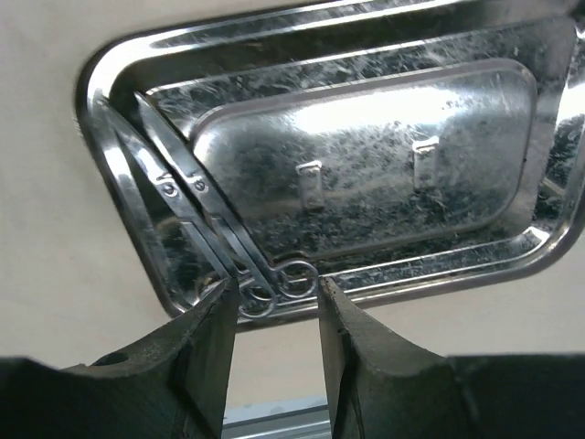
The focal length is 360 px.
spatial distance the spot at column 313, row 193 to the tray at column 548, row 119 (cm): 12.5
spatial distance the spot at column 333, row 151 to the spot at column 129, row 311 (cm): 15.2
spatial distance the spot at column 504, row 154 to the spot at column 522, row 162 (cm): 1.3
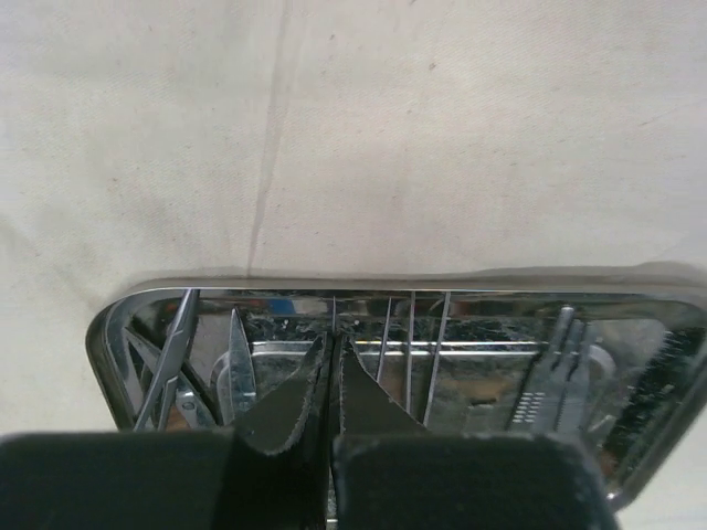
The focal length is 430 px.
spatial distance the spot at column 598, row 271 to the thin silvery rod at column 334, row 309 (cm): 9.5
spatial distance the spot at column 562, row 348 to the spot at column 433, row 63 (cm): 12.1
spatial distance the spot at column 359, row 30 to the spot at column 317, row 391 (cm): 8.8
